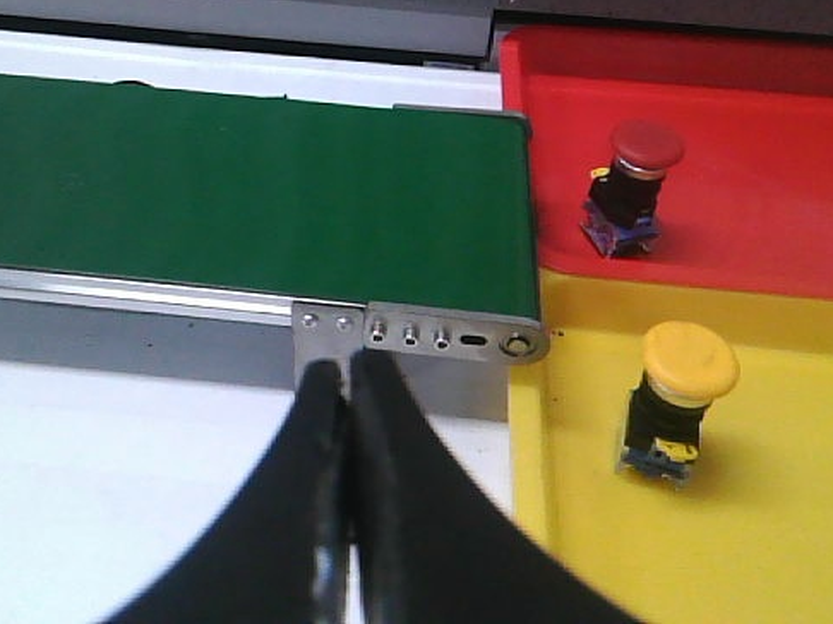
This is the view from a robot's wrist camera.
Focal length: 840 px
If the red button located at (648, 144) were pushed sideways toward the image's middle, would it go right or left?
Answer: left
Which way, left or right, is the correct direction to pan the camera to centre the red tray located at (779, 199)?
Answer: right
